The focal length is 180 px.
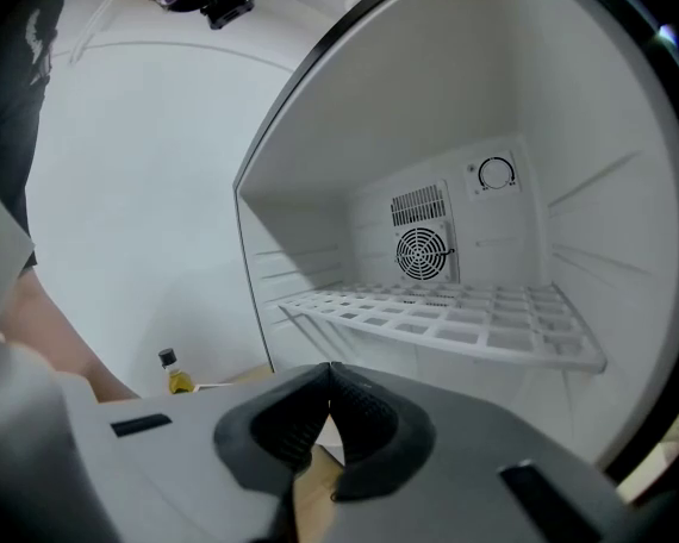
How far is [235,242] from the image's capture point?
20.19 inches

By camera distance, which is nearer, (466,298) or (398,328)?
(398,328)

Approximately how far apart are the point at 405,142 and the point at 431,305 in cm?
18.8

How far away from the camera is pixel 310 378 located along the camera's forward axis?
8.9cm

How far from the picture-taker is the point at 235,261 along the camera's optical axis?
0.512 m

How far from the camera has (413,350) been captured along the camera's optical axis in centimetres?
30.1

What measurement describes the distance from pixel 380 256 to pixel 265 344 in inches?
10.06

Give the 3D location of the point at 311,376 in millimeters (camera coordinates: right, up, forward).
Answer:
(-15, -58, 90)

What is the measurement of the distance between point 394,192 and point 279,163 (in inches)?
7.12

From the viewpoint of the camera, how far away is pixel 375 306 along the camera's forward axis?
0.636 ft

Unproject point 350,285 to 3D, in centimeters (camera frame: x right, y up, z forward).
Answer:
(2.2, -2.7, 34.7)

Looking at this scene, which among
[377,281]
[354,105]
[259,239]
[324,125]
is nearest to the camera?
[354,105]

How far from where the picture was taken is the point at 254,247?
267 mm

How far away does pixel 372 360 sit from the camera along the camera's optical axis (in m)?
0.382

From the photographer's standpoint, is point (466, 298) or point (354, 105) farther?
point (466, 298)

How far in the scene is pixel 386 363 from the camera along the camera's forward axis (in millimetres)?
353

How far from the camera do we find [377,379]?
87mm

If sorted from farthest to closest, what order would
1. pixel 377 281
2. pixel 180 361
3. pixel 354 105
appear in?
1. pixel 180 361
2. pixel 377 281
3. pixel 354 105

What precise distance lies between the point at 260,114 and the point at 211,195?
1.378 feet

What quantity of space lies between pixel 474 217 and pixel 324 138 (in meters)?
0.202

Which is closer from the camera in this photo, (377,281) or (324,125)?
(324,125)

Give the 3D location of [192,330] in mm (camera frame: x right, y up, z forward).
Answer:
(-418, -169, 411)

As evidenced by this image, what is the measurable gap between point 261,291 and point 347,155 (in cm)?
23.4
